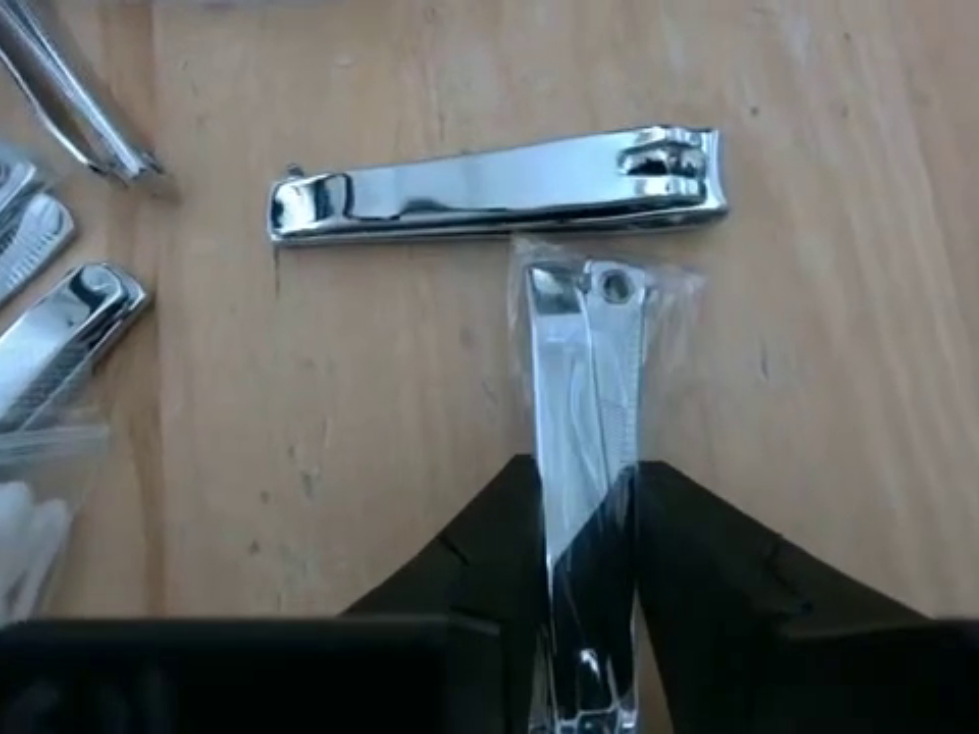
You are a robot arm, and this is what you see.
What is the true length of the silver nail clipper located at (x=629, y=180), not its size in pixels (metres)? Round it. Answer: Around 0.07 m.
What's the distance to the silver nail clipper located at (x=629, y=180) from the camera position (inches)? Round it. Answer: Around 4 in.
